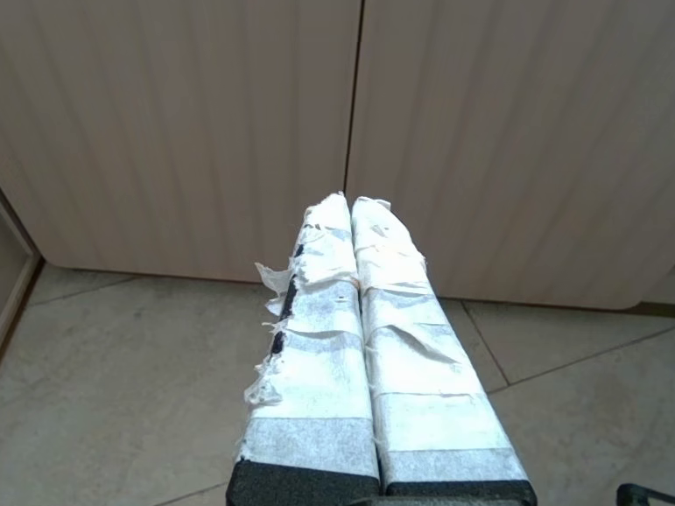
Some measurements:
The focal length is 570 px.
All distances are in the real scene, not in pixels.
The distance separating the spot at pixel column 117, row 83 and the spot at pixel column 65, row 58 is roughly 5.2cm.
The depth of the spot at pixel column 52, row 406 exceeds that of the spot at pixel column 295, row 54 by 24.9cm.
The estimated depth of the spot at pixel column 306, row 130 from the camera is 58.4cm.
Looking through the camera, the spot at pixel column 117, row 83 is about 54.6cm away.
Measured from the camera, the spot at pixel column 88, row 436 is 73.6cm away.
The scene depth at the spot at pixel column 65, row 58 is 52.3cm.
